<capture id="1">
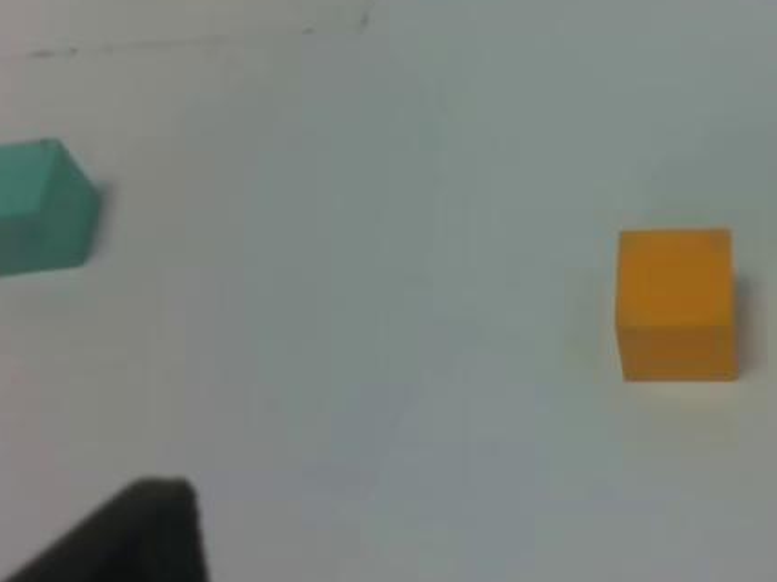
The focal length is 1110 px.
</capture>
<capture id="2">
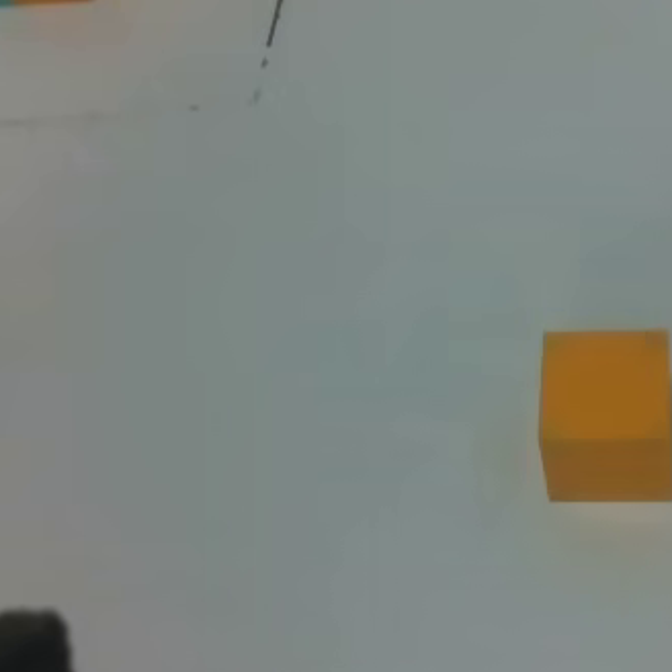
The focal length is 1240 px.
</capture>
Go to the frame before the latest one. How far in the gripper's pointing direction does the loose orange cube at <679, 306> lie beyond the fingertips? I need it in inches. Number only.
9.5
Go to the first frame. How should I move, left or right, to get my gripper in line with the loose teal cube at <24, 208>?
left
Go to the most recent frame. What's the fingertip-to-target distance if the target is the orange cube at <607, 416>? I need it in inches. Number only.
10.4
